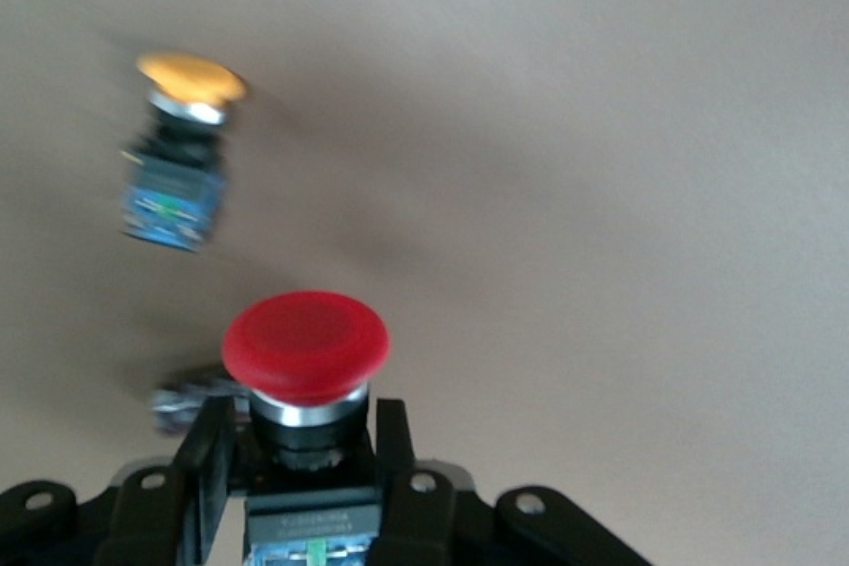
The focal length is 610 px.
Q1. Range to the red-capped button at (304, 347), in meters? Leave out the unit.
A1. 0.144

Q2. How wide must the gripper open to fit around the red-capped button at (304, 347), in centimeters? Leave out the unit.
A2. 3.9

